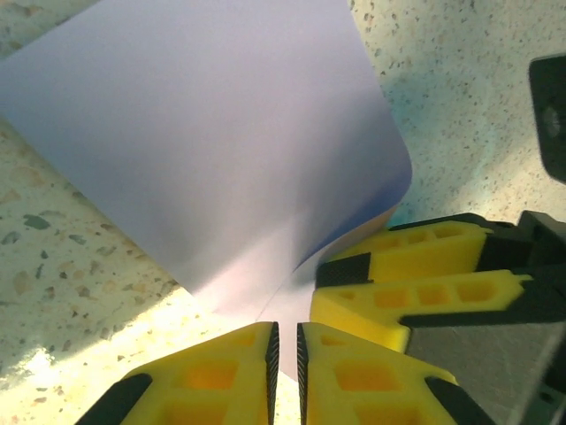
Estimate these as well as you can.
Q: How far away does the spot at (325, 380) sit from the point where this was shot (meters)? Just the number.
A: 0.061
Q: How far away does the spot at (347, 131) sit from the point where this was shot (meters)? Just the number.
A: 0.130
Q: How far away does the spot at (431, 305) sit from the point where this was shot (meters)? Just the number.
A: 0.103
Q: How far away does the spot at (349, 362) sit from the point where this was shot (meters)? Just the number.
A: 0.068
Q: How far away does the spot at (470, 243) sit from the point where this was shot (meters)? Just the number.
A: 0.125
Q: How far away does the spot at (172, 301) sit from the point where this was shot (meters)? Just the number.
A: 0.104
